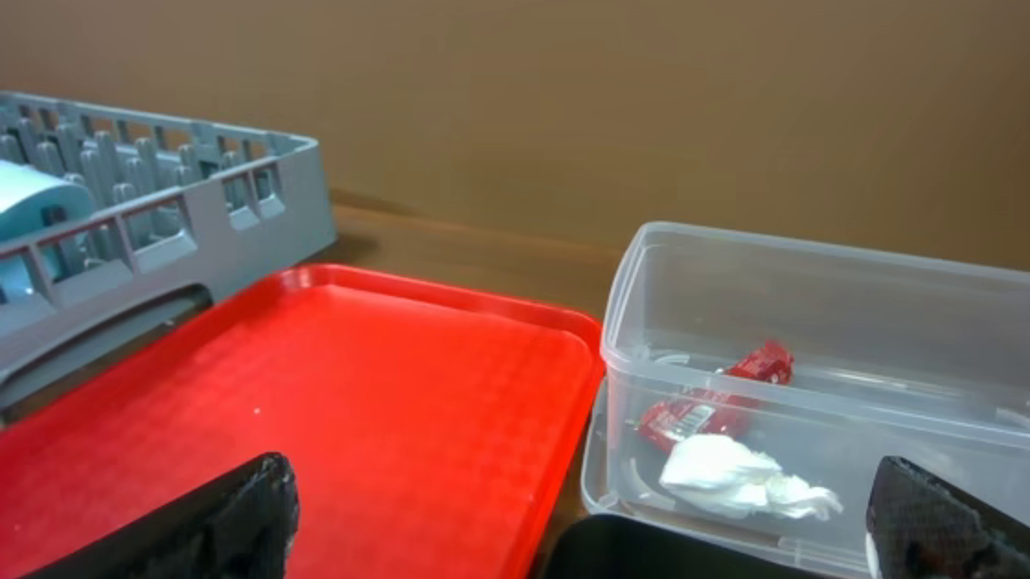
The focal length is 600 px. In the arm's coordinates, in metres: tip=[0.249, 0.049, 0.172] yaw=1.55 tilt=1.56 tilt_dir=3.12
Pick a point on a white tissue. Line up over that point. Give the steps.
White tissue: at (721, 476)
Going straight down, the gripper lands: below the image
Offset right in the image ~ 0.078 m
Offset up in the image ~ 0.151 m
Image right, in the arm's axes = (cos(yaw), sin(yaw)) = (cos(1.55), sin(1.55)) = (0.021, 1.000)
Image up, in the arm's axes = (-sin(yaw), cos(yaw)) = (-1.000, 0.021)
Move = offset right * image right + offset up * image up = 0.078 * (0.021, 1.000) + 0.151 * (-1.000, 0.021) = (-0.149, 0.081) m
Goal = tip + move = (0.249, 0.049) + (-0.149, 0.081) = (0.100, 0.130) m
Distance to move = sqrt((-0.149)**2 + 0.081**2) = 0.170 m
Already lined up (within 0.02 m)? 0.170 >= 0.02, so no
